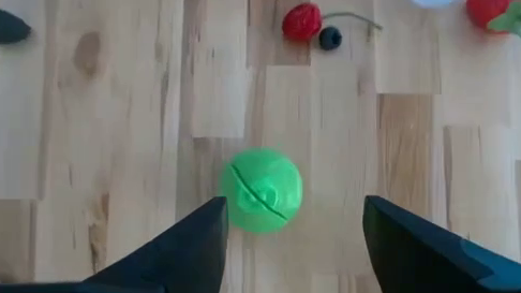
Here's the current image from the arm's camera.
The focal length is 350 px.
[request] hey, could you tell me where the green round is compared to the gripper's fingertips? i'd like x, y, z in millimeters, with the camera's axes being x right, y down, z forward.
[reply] (-13, -2, 64)
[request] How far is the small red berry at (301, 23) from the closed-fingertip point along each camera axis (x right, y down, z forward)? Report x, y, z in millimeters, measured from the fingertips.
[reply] (12, -101, 115)
